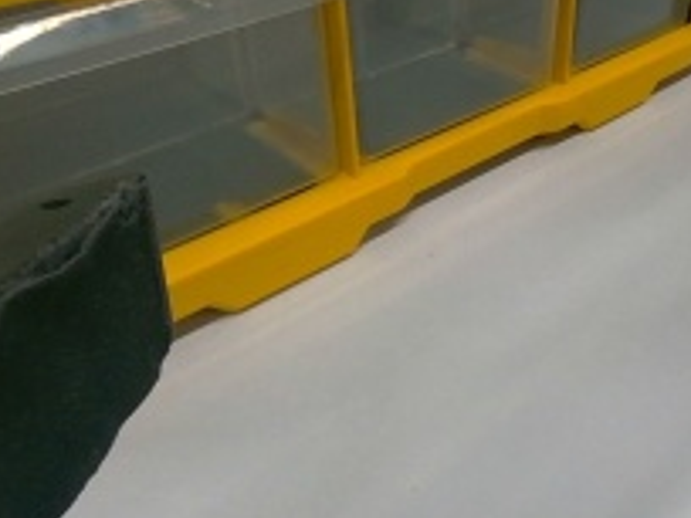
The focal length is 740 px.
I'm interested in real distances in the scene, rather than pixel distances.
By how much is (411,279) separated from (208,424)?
85 mm

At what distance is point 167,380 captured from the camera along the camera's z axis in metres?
0.23

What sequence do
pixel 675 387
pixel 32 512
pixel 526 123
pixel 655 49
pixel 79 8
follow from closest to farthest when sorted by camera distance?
pixel 32 512
pixel 79 8
pixel 675 387
pixel 526 123
pixel 655 49

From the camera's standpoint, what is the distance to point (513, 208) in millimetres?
290

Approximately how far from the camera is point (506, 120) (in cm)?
30.3

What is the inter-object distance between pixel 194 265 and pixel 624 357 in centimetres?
13.5

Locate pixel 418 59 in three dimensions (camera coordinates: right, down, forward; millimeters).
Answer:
(27, -75, 272)

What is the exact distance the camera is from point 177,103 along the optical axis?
22.0cm

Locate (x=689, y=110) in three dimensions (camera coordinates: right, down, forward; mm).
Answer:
(175, -76, 350)

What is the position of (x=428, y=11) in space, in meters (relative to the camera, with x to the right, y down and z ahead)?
(0.030, -0.090, 0.263)

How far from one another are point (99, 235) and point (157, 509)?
0.421ft

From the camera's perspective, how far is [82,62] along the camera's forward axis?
18.7 cm

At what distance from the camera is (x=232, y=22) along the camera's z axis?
8.12 inches

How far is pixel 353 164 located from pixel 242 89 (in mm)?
53

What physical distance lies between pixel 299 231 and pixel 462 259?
60mm

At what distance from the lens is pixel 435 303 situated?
0.815 feet

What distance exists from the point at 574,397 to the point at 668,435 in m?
0.03

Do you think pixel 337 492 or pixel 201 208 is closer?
pixel 337 492

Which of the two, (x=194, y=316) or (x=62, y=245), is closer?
(x=62, y=245)

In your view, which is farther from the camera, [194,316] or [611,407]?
[194,316]

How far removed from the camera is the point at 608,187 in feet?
0.97

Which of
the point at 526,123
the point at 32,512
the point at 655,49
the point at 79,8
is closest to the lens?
the point at 32,512

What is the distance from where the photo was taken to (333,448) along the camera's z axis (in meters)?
0.20
